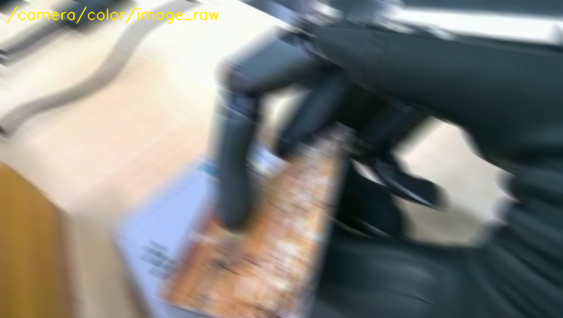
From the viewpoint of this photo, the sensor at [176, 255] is 14.5cm away.
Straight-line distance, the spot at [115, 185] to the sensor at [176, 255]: 9.9cm.
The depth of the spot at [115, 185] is 22.0cm.
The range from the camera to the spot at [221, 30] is 31.4cm.
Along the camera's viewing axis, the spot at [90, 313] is 16.9cm out.
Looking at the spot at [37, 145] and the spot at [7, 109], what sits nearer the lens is the spot at [37, 145].
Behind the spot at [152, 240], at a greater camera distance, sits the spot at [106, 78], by 15.4cm.
